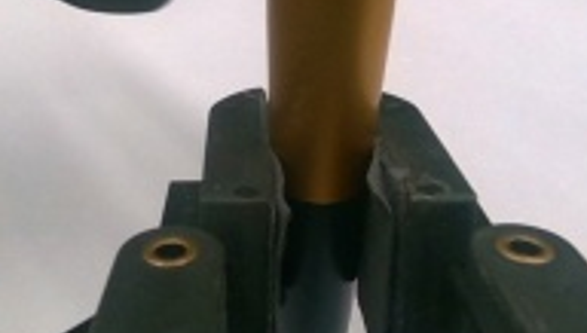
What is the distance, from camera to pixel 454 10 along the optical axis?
1.171 feet

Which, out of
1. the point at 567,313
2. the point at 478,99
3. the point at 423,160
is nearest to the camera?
the point at 567,313

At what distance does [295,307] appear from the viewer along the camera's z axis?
96mm

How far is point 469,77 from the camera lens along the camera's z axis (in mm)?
307

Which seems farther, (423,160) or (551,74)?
(551,74)

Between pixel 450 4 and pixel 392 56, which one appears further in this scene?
pixel 450 4

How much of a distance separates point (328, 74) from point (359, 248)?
0.027 metres

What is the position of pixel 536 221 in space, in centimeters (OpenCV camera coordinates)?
(8.4, 1.8, 23.8)

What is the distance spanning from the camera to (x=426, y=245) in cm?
7.7

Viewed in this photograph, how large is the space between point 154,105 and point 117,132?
0.075 feet

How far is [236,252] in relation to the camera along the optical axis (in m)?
0.074

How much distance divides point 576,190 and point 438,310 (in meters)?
0.193

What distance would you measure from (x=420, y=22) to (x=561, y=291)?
0.966 ft

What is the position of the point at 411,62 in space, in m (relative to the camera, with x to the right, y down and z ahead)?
(0.055, -0.049, 0.314)

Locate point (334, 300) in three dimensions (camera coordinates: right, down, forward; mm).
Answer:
(6, 19, 96)

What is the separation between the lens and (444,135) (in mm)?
272

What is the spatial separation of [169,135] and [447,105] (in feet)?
0.391

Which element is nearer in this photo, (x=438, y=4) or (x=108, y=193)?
(x=108, y=193)

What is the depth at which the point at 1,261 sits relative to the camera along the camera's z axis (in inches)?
8.33

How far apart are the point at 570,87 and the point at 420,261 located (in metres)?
0.257

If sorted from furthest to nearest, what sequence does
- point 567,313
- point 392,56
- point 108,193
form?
point 392,56 → point 108,193 → point 567,313

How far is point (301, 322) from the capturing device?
0.097 metres

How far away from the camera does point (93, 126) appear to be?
26.6 cm
